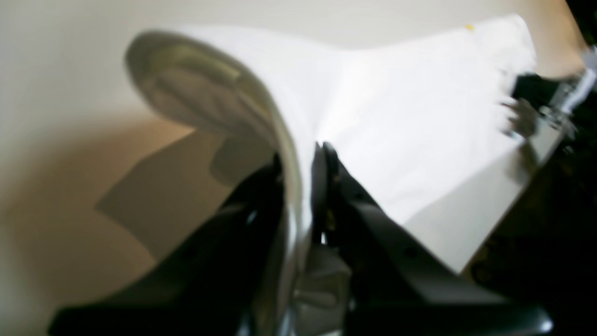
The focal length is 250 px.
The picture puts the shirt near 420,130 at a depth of 11.2 in.
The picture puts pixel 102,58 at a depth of 6.5 in.
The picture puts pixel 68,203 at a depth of 5.8 in.
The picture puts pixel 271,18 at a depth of 9.0 in.
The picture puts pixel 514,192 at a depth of 14.7 in.
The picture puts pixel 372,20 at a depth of 11.4 in.
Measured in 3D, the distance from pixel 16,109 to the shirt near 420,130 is 13.0 in.
